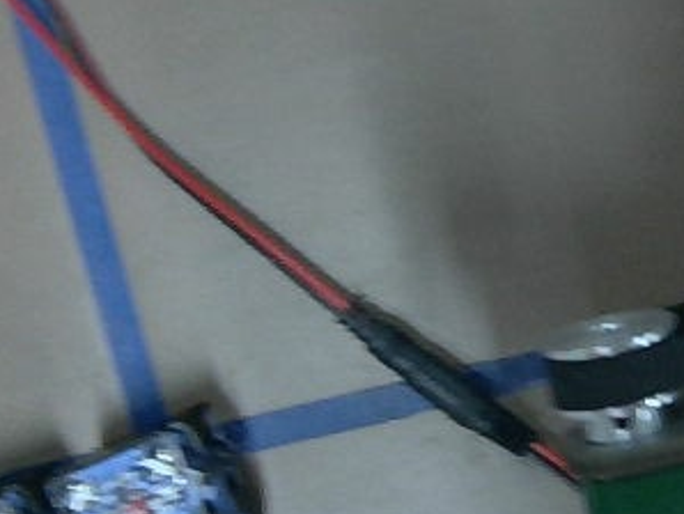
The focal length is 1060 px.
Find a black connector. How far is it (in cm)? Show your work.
Location: (455, 388)
Endpoints: (347, 310), (529, 446)
Size in pixels = sqrt((529 - 347)^2 + (446 - 310)^2) = 227 px
Actual size: about 5.9 cm
Depth = focal length * actual size / size in pixels = 1060 * 5.9 / 227 = 27.6 cm
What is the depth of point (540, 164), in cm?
26.9
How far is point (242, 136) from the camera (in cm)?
27.1
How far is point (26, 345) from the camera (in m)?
0.28
